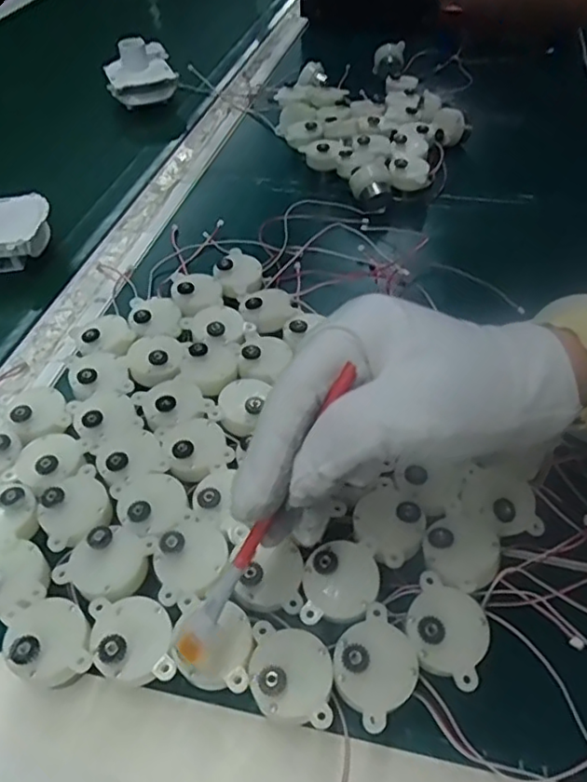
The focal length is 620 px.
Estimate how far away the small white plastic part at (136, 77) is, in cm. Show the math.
Edges: (104, 74), (178, 74)
True size ≈ 7.8 cm
Size in the image = 178 - 104 = 74 px
Distance = focal length × true size / size in the image = 620 × 7.8 / 74 = 65.4 cm
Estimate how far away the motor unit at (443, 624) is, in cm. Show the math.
Edges: (424, 572), (471, 692)
True size ≈ 5.3 cm
Size in the image = √((471 - 424)² + (692 - 572)²) = 129 px
Distance = focal length × true size / size in the image = 620 × 5.3 / 129 = 25.5 cm
